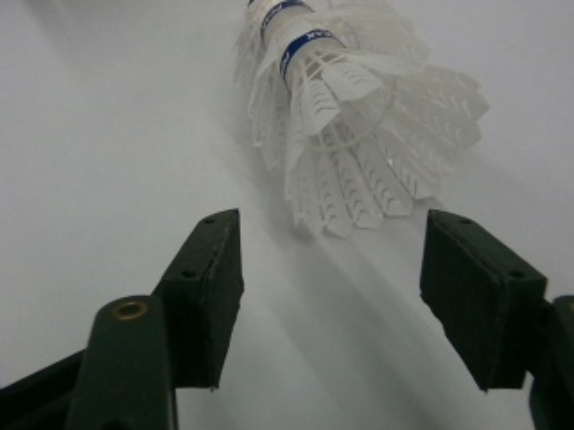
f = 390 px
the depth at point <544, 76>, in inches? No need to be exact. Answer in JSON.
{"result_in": 7}
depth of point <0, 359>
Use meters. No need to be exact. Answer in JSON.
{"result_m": 0.12}
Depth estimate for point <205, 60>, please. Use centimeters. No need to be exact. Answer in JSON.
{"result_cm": 19}
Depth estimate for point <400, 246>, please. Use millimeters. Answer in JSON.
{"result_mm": 135}
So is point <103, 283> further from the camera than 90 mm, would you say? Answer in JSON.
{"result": true}
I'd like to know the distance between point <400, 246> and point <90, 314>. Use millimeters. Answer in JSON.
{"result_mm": 104}
